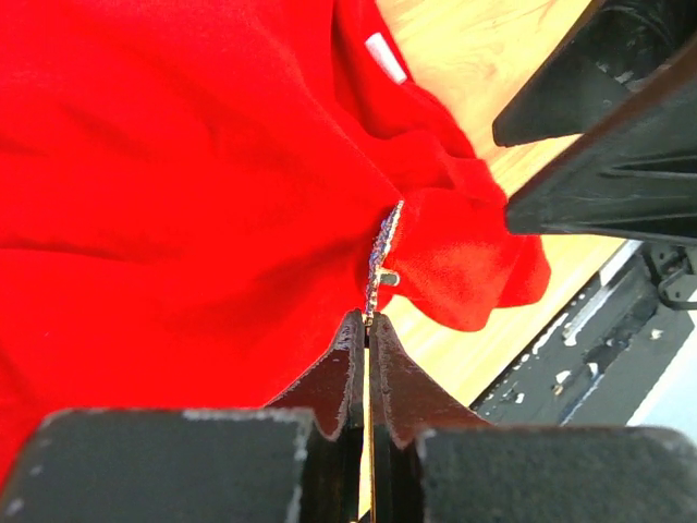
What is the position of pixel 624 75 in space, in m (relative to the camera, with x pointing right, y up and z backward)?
(0.112, 0.075, -0.184)

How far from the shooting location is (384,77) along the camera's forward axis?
0.25 meters

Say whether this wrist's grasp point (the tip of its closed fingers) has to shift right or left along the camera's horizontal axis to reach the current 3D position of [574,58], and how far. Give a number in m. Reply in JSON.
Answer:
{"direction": "right", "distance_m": 0.084}

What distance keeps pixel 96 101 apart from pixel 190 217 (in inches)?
2.33

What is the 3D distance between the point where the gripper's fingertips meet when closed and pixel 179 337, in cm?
10.6

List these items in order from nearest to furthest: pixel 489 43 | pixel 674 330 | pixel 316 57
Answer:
pixel 316 57, pixel 489 43, pixel 674 330

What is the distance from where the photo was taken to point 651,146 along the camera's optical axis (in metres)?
0.13

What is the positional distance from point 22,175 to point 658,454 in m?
0.23

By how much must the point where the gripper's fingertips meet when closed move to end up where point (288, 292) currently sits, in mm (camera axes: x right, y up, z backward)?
(-35, 4, -77)

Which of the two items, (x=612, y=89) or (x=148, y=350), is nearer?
(x=612, y=89)

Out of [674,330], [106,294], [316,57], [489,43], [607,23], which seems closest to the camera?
[607,23]

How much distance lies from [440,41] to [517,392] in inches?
9.36

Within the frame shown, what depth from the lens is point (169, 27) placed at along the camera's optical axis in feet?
0.64

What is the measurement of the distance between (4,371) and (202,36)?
0.500 feet

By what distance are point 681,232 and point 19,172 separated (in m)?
0.24

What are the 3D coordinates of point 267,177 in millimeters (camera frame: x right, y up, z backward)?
(-38, 40, -224)

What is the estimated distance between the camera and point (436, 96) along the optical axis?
289 mm

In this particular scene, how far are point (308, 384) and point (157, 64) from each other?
0.565 feet

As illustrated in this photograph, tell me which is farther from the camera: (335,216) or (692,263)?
(692,263)

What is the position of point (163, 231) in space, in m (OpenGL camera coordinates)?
(-0.082, 0.013, -0.214)

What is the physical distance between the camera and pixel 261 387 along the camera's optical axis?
0.22 m

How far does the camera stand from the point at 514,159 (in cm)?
31.6

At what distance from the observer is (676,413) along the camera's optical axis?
397 millimetres

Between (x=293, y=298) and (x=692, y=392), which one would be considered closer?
(x=293, y=298)

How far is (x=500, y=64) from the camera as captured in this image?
311 mm

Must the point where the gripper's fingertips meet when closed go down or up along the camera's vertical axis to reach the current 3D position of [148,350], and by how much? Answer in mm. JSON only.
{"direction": "down", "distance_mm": 20}

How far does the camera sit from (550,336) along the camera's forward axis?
33.4cm
